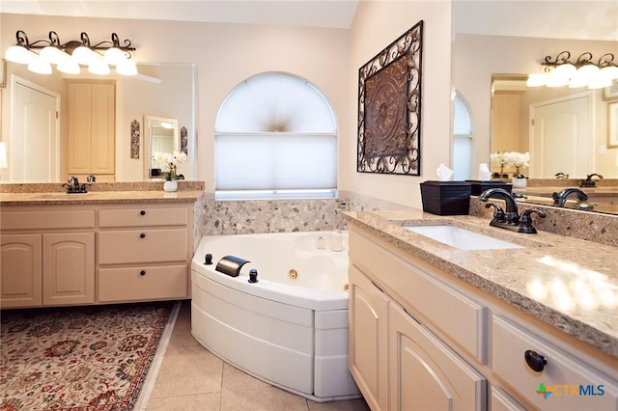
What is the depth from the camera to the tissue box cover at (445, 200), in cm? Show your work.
Edges: (421, 197), (470, 197)
Real size parallel to the image plane ≈ 23.0 cm
Size in pixels = 470 − 421 = 49 px
Focal length ≈ 370 px
Distance = focal length × real size ÷ size in pixels = 370 × 23.0 ÷ 49 = 173.7 cm
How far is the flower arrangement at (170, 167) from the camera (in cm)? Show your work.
Edges: (152, 159), (187, 159)
Real size parallel to the image plane ≈ 29.9 cm
Size in pixels = 187 − 152 = 35 px
Distance = focal length × real size ÷ size in pixels = 370 × 29.9 ÷ 35 = 316.1 cm
